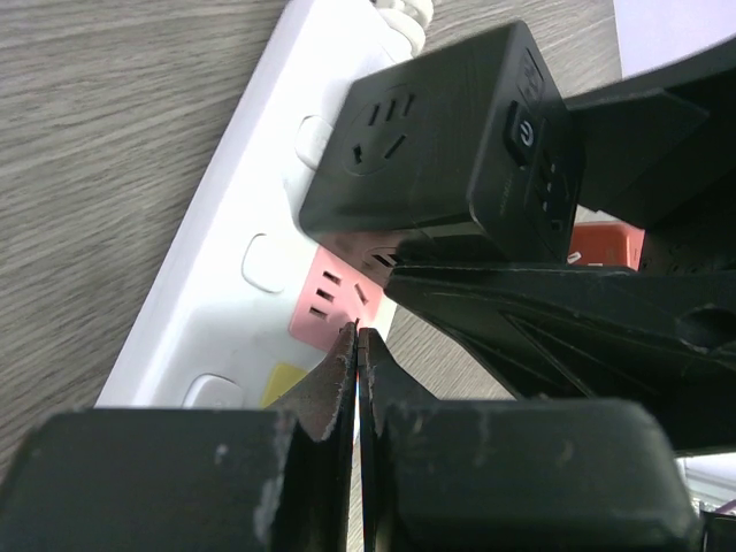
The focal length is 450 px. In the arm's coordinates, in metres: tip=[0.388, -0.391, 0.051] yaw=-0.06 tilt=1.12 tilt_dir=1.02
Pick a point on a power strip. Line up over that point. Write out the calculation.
Power strip: pixel (246, 304)
Where the gripper would land: (359, 333)
Error right in the picture ≈ -0.039 m
Error up in the picture ≈ 0.011 m
Picture right, in the arm's axes = (cos(yaw), sin(yaw)) = (cos(-0.06), sin(-0.06)) = (0.998, -0.060)
Picture up, in the arm's axes = (-sin(yaw), cos(yaw)) = (0.060, 0.998)
Move = error right × picture right + error up × picture up = -0.039 × (0.998, -0.060) + 0.011 × (0.060, 0.998) = (-0.038, 0.013) m
Target = tip + move = (0.388, -0.391) + (-0.038, 0.013) = (0.350, -0.378) m
Length of the move = √((-0.038)² + 0.013²) = 0.040 m
Already lined up (within 0.02 m)? 0.040 ≥ 0.02, so no
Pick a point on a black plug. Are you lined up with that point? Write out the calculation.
Black plug: pixel (453, 155)
Where the gripper would land: (359, 333)
Error right in the picture ≈ -0.016 m, ignoring height (the point only appears right of the landing spot because of the viewpoint)
Error up in the picture ≈ 0.045 m
Picture right, in the arm's axes = (cos(yaw), sin(yaw)) = (cos(-0.06), sin(-0.06)) = (0.998, -0.060)
Picture up, in the arm's axes = (-sin(yaw), cos(yaw)) = (0.060, 0.998)
Move = error right × picture right + error up × picture up = -0.016 × (0.998, -0.060) + 0.045 × (0.060, 0.998) = (-0.013, 0.046) m
Target = tip + move = (0.388, -0.391) + (-0.013, 0.046) = (0.375, -0.345) m
Length of the move = √((-0.013)² + 0.046²) = 0.048 m
Lined up (within 0.02 m)? 0.048 ≥ 0.02, so no
